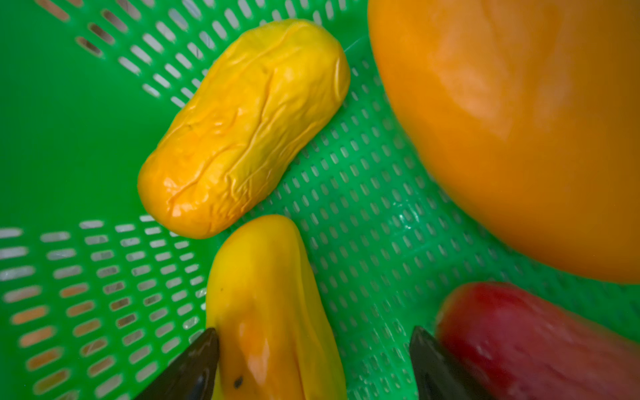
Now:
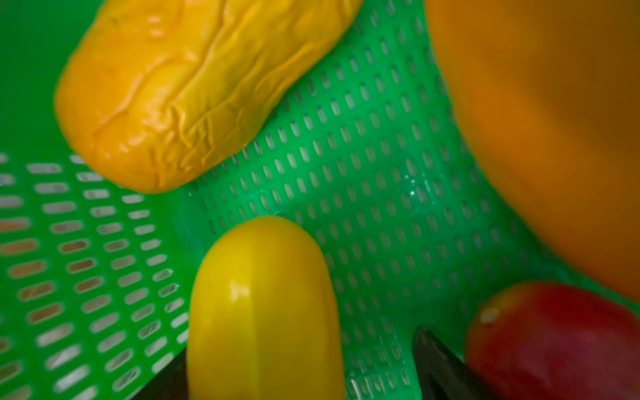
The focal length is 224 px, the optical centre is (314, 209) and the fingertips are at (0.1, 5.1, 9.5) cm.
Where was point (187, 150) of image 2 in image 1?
[234, 203]
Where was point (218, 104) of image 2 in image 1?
[256, 169]
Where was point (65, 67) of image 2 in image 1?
[151, 157]
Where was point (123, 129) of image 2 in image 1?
[192, 194]
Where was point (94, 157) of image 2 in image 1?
[169, 216]
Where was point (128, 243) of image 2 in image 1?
[181, 281]
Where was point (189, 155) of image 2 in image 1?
[235, 206]
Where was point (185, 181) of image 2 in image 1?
[228, 225]
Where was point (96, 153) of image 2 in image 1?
[171, 213]
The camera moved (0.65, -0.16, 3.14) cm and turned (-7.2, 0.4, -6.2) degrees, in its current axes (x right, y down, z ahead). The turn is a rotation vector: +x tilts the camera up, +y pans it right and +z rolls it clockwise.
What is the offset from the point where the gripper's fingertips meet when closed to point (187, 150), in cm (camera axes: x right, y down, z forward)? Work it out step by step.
In image 1: (234, 203)
Lens distortion: small
Without the rotation = (234, 203) rotated by (7.2, -0.4, 6.2) degrees = (234, 166)
Shift in x = 234 - 187 = 47 px
Pixels from centre = 234 - 314 = -80 px
Depth = (focal length * move right - pixels from centre * move ahead) / shift = (224 * 0.65 - (-80) * 3.14) / 47 = (145.6 - (-251.2)) / 47 = 396.8 / 47 = 8.4 cm
Right of the camera = (x - centre x) * depth / focal length = (187 - 314) * 8.4 / 224 = -4.8 cm
Down from the camera = (y - centre y) * depth / focal length = (150 - 209) * 8.4 / 224 = -2.2 cm
Offset = (right, down, depth) - fingertips = (-4.8, -2.2, 8.4) - (0.1, 5.1, 9.5) = (-4.9, -7.3, -1.1) cm
Between the fingers? no
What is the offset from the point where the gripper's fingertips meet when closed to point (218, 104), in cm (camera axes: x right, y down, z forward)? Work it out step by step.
In image 1: (256, 169)
Lens distortion: small
Without the rotation = (256, 169) rotated by (7.2, -0.4, 6.2) degrees = (259, 133)
Shift in x = 259 - 218 = 41 px
Pixels from centre = 259 - 314 = -55 px
Depth = (focal length * move right - pixels from centre * move ahead) / shift = (224 * 0.65 - (-55) * 3.14) / 41 = (145.6 - (-172.7)) / 41 = 318.3 / 41 = 7.8 cm
Right of the camera ≈ -3.3 cm
Down from the camera ≈ -3.4 cm
Offset = (right, down, depth) - fingertips = (-3.3, -3.4, 7.8) - (0.1, 5.1, 9.5) = (-3.4, -8.5, -1.7) cm
Between the fingers? no
